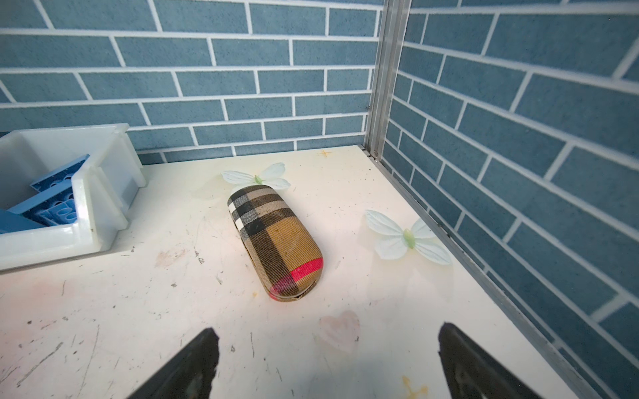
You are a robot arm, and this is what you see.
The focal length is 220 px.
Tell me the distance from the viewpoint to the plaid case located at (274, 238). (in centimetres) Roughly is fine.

Roughly 23 cm from the viewpoint.

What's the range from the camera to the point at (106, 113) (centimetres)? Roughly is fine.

Maybe 38 cm.

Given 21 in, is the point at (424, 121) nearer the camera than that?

yes

